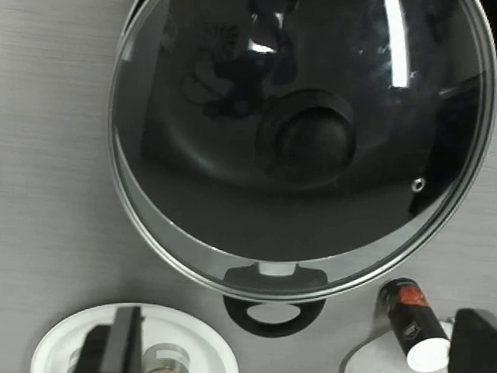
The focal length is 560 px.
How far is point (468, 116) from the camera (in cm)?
36.5
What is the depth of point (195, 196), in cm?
40.4
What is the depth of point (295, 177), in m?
0.36
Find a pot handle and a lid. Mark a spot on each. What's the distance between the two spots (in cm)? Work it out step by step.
Pot handle: at (275, 330), depth: about 49.5 cm
Lid: at (218, 201), depth: about 40.6 cm
Gap across the image: about 11.7 cm
Depth gap = 49.5 - 40.6 = 8.9 cm
Distance = sqrt(gap across the image^2 + depth gap^2) = sqrt(11.7^2 + 8.9^2) = 14.7 cm
